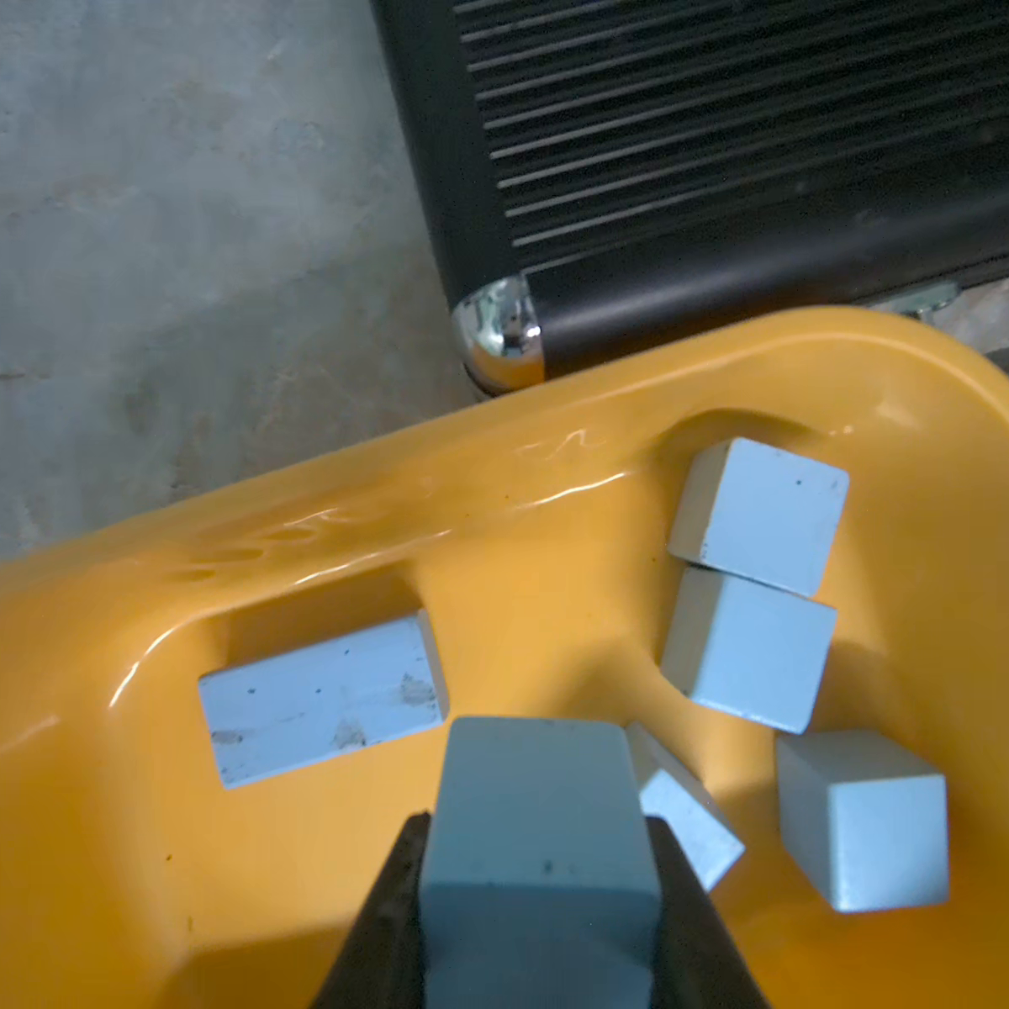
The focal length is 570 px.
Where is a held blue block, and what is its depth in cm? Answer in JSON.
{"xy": [530, 784], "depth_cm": 8.2}
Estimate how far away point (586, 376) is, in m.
0.103
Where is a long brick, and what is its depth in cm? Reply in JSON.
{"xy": [321, 699], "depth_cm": 15.0}
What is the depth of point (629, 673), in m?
0.166
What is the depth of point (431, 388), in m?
0.167
